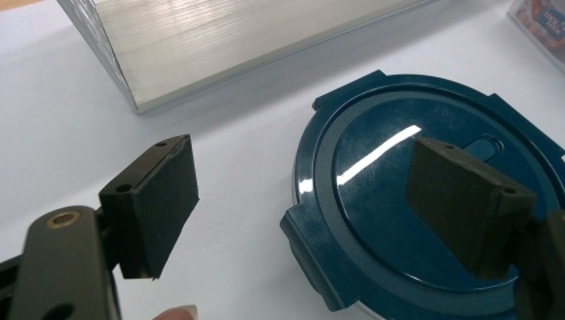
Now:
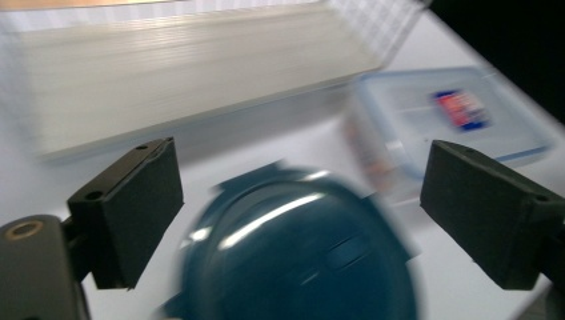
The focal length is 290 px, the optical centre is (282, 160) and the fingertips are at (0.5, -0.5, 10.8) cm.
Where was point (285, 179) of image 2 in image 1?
[394, 85]
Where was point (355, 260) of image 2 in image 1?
[494, 157]
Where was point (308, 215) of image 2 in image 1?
[427, 117]
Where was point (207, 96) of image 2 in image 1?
[284, 32]
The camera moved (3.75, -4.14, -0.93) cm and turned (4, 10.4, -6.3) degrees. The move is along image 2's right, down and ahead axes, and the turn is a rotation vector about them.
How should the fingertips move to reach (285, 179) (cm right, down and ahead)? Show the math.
Same point in image 1: (394, 85)
Lens distortion: small
Without the rotation = (394, 85) rotated by (-4, -10.4, 6.3) degrees = (342, 119)
Disparity in y = 119 - 179 = -60 px
Pixels from centre = 119 - 160 = -41 px
Depth = (focal length * move down - pixels from centre * move ahead) / disparity = (290 * (-4.14) - (-41) * (-0.93)) / (-60) = (-1200.6 - 38.13) / (-60) = -1238.73 / (-60) = 20.6 cm
Right of the camera = (x - centre x) * depth / focal length = (285 - 282) * 20.6 / 290 = 0.2 cm
Down from the camera = (y - centre y) * depth / focal length = (179 - 160) * 20.6 / 290 = 1.3 cm
Offset = (right, down, depth) - fingertips = (0.2, 1.3, 20.6) - (0.5, -0.5, 10.8) = (-0.3, 1.8, 9.8) cm
Would the fingertips close on that exact spot? no
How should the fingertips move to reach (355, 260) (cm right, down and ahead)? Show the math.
Same point in image 1: (494, 157)
Lens distortion: small
Without the rotation = (494, 157) rotated by (-4, -10.4, 6.3) degrees = (421, 195)
Disparity in x = 421 - 355 = 66 px
Pixels from centre = 421 - 282 = 139 px
Depth = (focal length * move right - pixels from centre * move ahead) / disparity = (290 * 3.75 - 139 * (-0.93)) / 66 = (1087.5 - (-129.27)) / 66 = 1216.77 / 66 = 18.4 cm
Right of the camera = (x - centre x) * depth / focal length = (355 - 282) * 18.4 / 290 = 4.6 cm
Down from the camera = (y - centre y) * depth / focal length = (260 - 160) * 18.4 / 290 = 6.3 cm
Offset = (right, down, depth) - fingertips = (4.6, 6.3, 18.4) - (0.5, -0.5, 10.8) = (4.1, 6.8, 7.6) cm
Would the fingertips close on that exact spot? no
